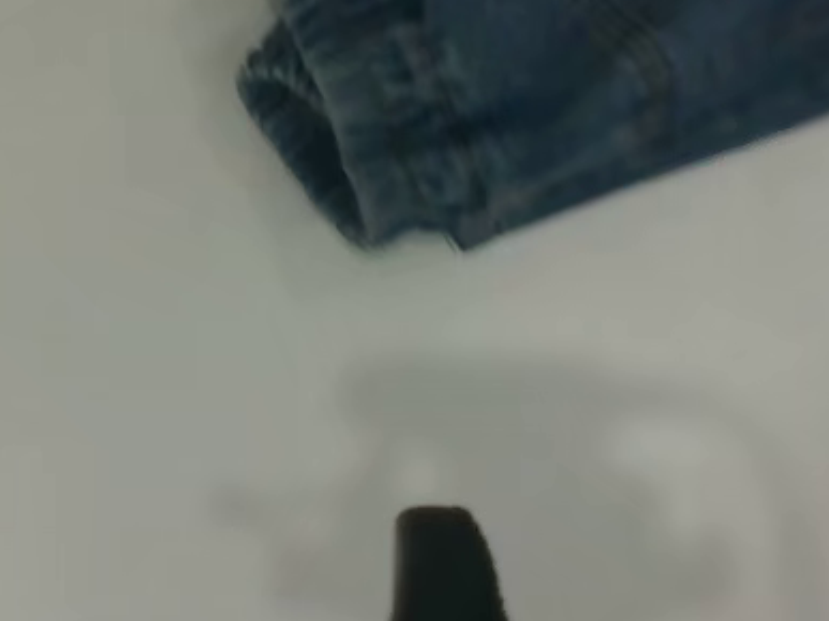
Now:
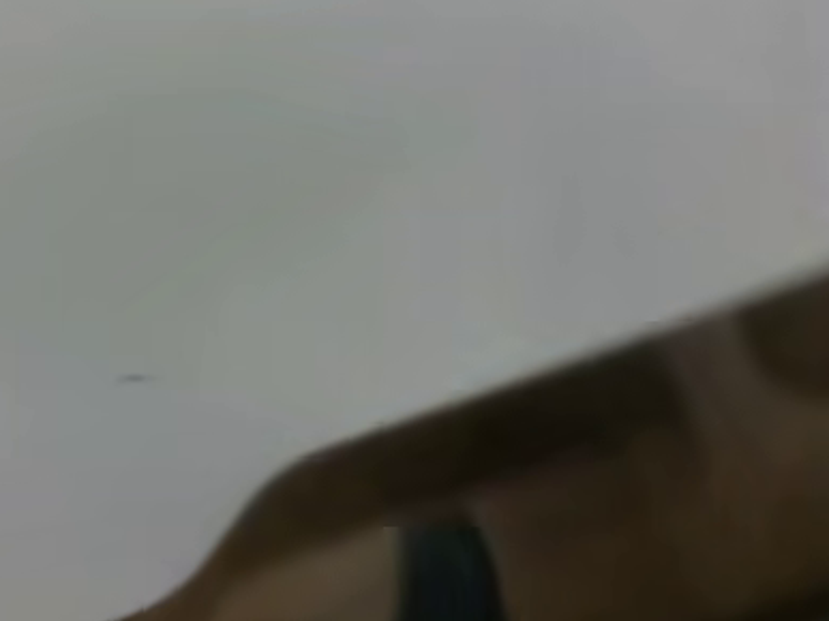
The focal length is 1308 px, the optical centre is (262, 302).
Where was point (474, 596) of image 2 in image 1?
on the gripper
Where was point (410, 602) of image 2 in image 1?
on the gripper
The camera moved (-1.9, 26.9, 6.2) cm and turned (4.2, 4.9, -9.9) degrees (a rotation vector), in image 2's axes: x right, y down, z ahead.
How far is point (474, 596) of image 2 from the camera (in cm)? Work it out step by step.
In image 1: it moves with the camera, so can't triangulate
Estimated depth ≈ 10.7 cm
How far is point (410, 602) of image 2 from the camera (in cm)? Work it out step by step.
In image 1: it moves with the camera, so can't triangulate
Estimated depth ≈ 10.7 cm
